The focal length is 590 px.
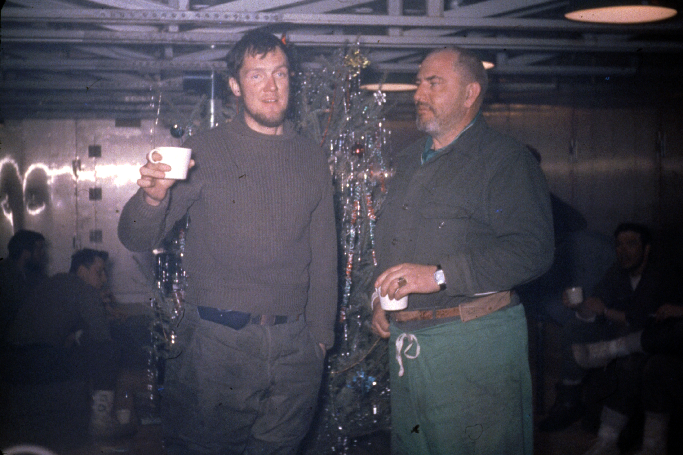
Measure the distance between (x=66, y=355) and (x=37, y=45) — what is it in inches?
128

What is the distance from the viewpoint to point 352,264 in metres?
3.86

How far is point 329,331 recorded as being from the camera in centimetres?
252

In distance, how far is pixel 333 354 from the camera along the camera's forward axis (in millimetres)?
3828

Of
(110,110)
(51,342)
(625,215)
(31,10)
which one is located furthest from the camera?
(110,110)

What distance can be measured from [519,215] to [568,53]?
19.8 feet

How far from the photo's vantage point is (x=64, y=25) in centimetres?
571

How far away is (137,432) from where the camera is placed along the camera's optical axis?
5.00 metres

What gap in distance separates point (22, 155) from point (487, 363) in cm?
1227

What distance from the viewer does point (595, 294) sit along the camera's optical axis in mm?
4848

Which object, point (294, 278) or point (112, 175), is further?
point (112, 175)

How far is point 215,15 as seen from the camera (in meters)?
3.81

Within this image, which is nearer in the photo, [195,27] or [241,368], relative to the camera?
[241,368]

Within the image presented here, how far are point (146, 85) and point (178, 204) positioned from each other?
5212mm

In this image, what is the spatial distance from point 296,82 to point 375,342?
1.82 metres

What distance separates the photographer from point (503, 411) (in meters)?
2.15

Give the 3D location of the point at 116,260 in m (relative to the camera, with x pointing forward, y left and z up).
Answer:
(11.88, 4.56, -0.67)

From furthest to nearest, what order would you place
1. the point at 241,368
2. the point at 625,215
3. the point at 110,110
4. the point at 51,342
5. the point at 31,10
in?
the point at 110,110
the point at 625,215
the point at 51,342
the point at 31,10
the point at 241,368

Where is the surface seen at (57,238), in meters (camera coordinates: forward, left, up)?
(11.99, 5.83, -0.22)

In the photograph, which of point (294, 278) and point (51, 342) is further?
point (51, 342)

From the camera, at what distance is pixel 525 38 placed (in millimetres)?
4637

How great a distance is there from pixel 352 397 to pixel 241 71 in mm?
2337

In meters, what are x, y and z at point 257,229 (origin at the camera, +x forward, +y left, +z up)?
(2.37, 0.34, -0.01)
